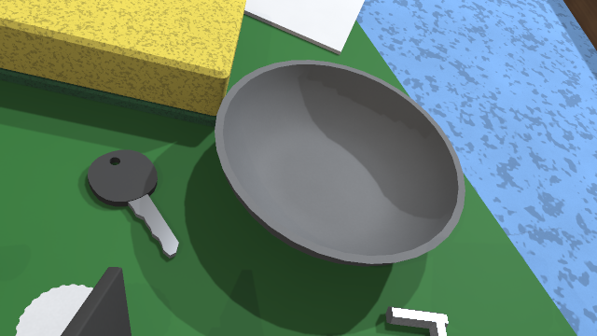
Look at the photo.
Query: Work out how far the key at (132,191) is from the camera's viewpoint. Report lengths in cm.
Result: About 17.4 cm from the camera.
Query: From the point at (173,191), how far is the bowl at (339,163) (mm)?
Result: Approximately 74 mm.
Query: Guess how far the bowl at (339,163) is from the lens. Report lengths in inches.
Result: I'd say 8.3 in.
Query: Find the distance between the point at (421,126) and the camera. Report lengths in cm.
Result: It's 21.1 cm away.
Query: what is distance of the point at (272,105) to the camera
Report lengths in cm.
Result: Depth: 20.8 cm.
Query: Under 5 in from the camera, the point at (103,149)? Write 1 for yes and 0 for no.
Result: 0
